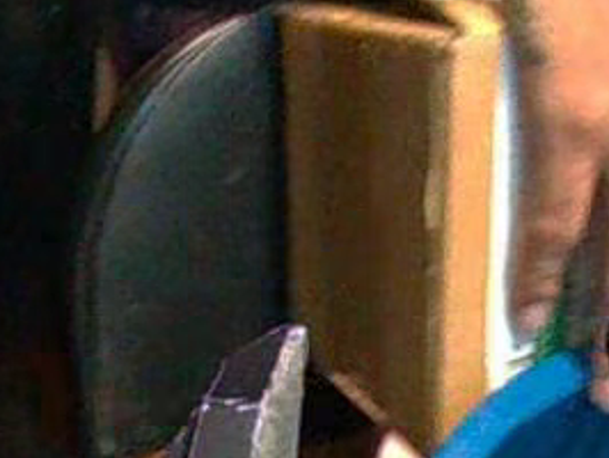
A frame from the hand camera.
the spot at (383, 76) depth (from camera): 30.5 centimeters.
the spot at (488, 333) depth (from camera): 30.7 centimeters.
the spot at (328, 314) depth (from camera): 38.4 centimeters.
